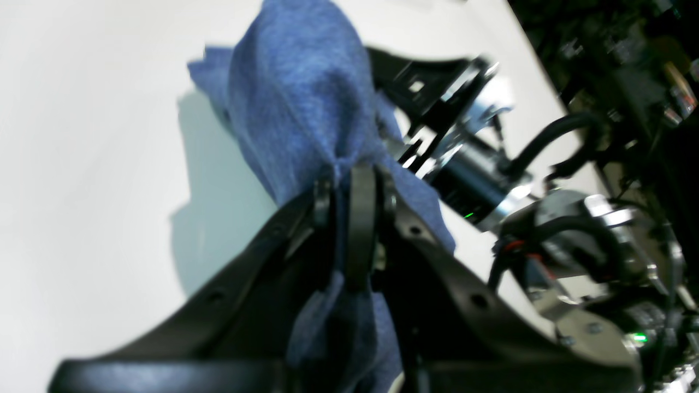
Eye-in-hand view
distance between the surface at (x=157, y=142) and the surface at (x=155, y=202): 5.7 centimeters
the surface at (x=25, y=262) depth value: 19.4 centimeters
farther item, the surface at (x=35, y=84) vs the surface at (x=389, y=198): the surface at (x=35, y=84)
closer one (the surface at (x=155, y=202), the surface at (x=350, y=238)): the surface at (x=350, y=238)
est. distance the surface at (x=350, y=238) to the surface at (x=70, y=96): 29.6 centimeters
the surface at (x=70, y=96) distance from viewpoint: 24.3 centimeters
estimated depth of the surface at (x=157, y=142): 25.9 centimeters
